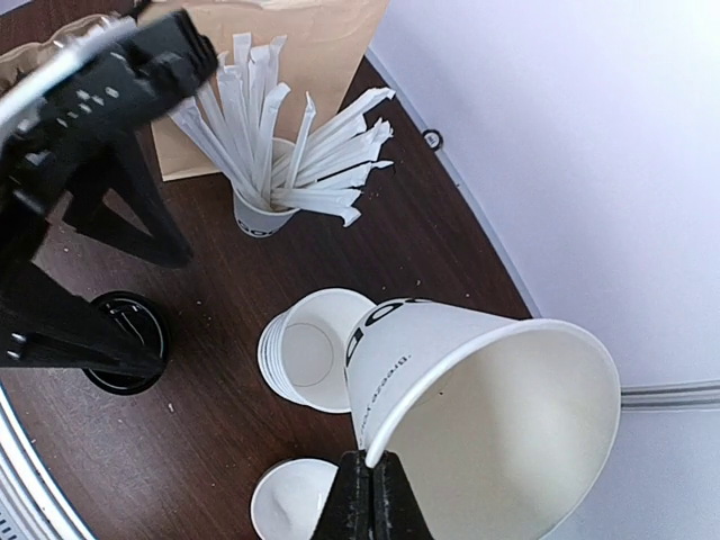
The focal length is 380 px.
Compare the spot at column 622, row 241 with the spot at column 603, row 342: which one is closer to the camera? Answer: spot at column 622, row 241
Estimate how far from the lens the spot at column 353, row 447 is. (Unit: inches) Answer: 17.3
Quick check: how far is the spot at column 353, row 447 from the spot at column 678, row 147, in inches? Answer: 21.3
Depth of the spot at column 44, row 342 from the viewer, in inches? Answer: 4.5
